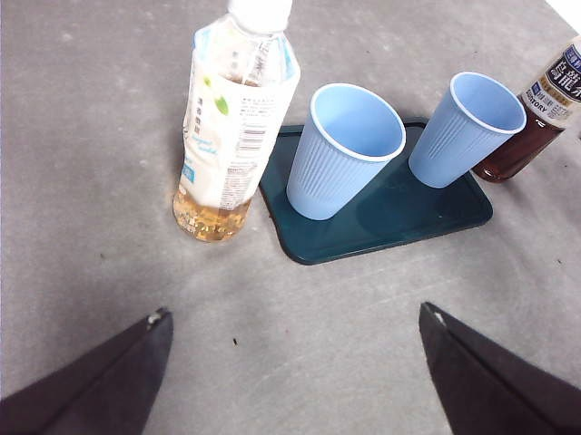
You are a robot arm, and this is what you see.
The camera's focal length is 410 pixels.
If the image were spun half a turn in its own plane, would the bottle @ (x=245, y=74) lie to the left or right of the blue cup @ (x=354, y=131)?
Right.

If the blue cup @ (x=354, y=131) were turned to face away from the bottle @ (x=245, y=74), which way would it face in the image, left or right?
Right.

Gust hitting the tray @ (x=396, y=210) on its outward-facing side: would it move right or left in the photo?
Left.

